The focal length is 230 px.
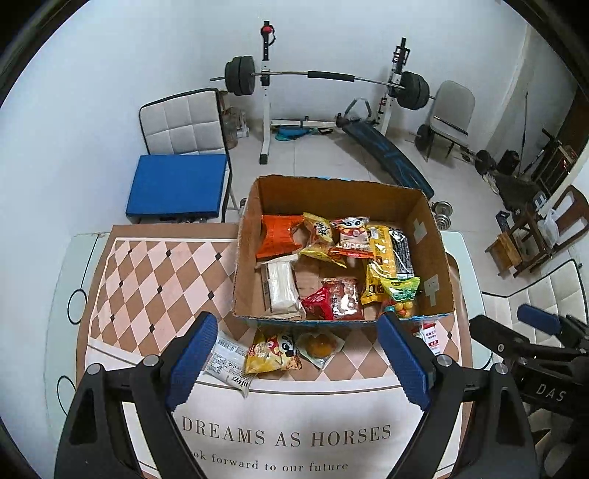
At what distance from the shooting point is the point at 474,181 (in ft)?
6.019

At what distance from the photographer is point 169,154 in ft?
2.789

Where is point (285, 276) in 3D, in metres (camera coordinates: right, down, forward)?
(-0.018, 0.046, 0.386)

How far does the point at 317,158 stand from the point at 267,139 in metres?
0.501

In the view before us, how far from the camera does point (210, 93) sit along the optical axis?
74.7 cm

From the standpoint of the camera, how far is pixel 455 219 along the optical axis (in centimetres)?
153.9

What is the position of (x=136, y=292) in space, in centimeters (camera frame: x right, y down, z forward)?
(-34.8, 9.5, 39.8)

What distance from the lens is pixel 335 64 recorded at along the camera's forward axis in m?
1.403

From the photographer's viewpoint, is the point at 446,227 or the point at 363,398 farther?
the point at 446,227

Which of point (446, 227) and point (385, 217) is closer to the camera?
point (385, 217)

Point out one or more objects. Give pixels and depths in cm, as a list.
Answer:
- desk (147,279): 41.4 cm
- green gumball bag (401,290): 35.5 cm
- white wrapper (225,362): 32.9 cm
- red triangular packet (317,299): 35.9 cm
- yellow cartoon bag (273,352): 31.6 cm
- sealed braised egg (319,345): 34.7 cm

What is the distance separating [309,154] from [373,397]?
1.945 metres

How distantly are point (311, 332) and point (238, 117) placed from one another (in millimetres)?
2058

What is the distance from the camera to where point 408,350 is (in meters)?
0.081

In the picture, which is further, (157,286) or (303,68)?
(303,68)

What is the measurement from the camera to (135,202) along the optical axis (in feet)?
2.543

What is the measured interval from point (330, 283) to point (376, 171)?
1707 millimetres

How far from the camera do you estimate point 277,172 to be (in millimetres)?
1821
